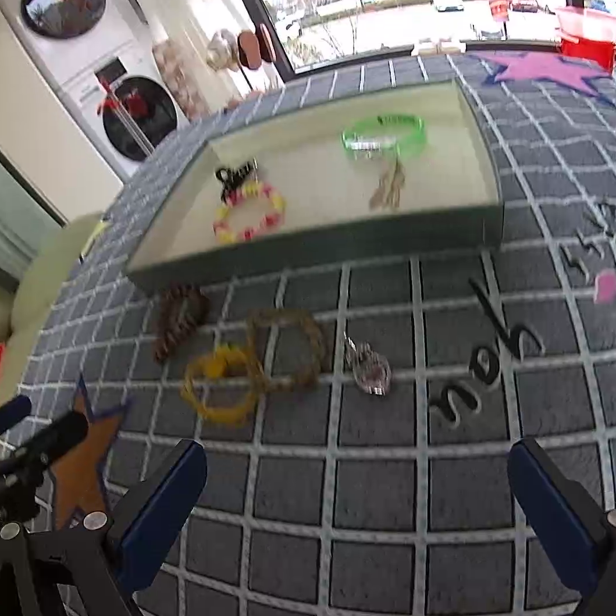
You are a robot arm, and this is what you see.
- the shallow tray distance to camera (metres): 0.208
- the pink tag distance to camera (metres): 0.164
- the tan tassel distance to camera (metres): 0.245
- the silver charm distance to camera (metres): 0.183
